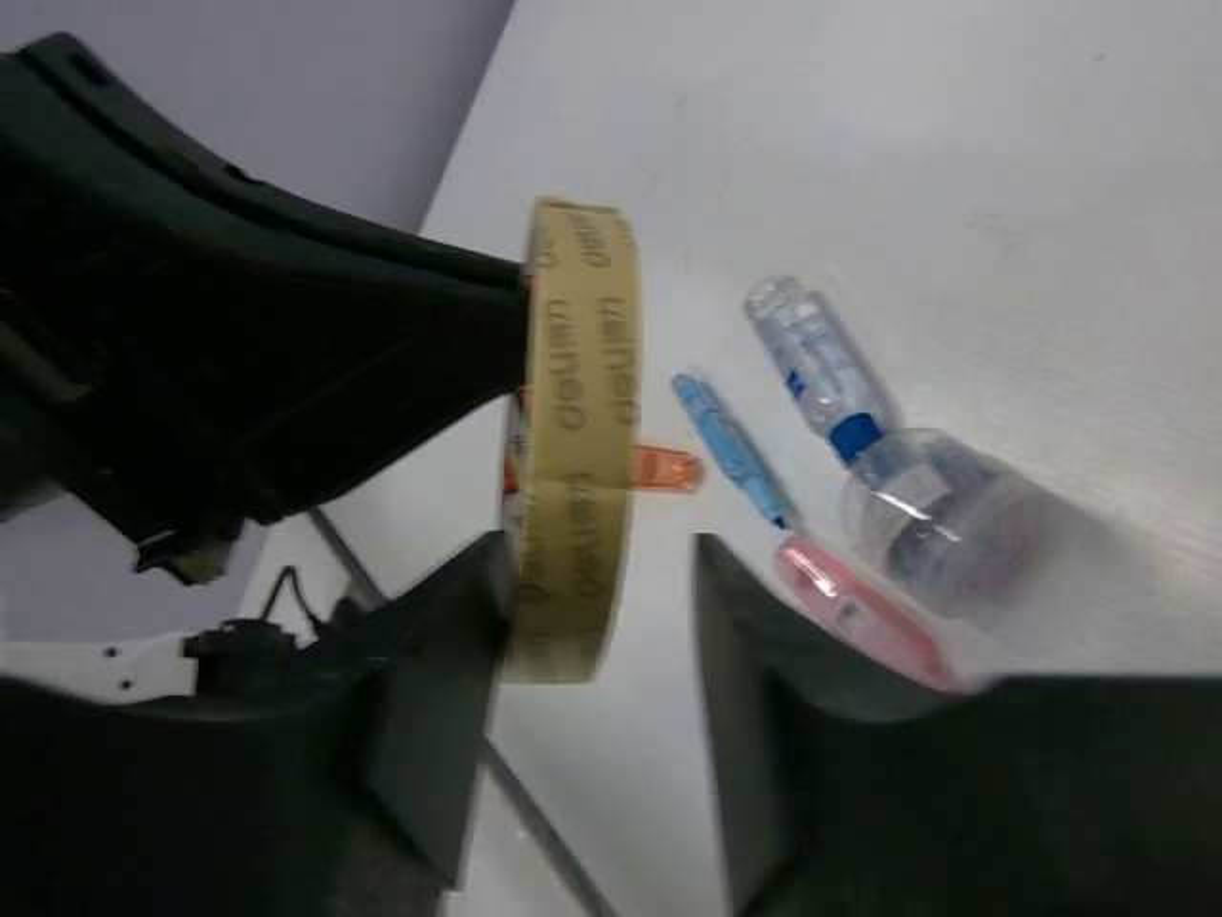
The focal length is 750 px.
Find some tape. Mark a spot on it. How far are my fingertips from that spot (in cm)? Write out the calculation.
Where the fingertips would meet: at (598, 549), depth ≈ 14.9 cm
Tape: at (575, 440), depth ≈ 12.2 cm
Ahead = object depth - fingertip depth = 12.2 - 14.9 = -2.7 cm
Right of the fingertips ≈ -0.3 cm
Down from the fingertips ≈ -2.1 cm
Straight-line distance = √(ahead² + right² + down²) = √((-2.7)² + (-0.3)² + (-2.1)²) = 3.4 cm
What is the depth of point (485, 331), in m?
0.17
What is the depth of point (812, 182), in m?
0.41
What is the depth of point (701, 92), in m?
0.49
